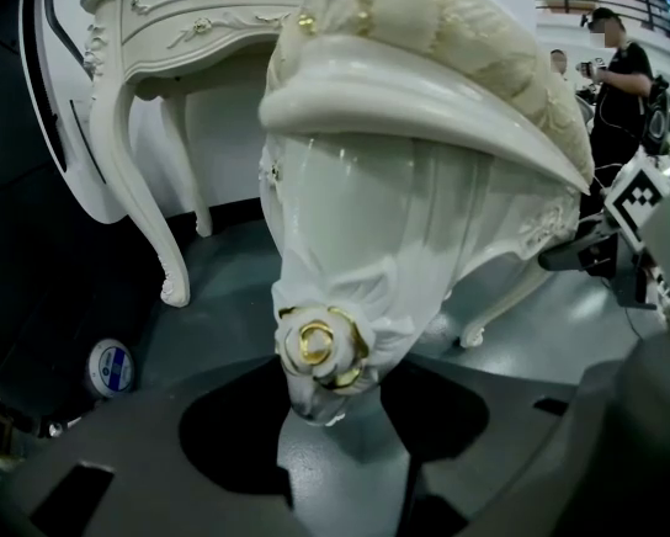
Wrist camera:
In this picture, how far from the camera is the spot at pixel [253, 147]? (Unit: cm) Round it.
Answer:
39 centimetres
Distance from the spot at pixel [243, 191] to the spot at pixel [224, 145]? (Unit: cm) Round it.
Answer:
14 centimetres
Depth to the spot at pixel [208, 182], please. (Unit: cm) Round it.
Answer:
42 centimetres
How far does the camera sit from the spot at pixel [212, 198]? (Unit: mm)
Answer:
456 millimetres
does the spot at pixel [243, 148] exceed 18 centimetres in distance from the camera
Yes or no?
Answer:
yes
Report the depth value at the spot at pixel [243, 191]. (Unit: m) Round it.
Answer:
0.48 metres
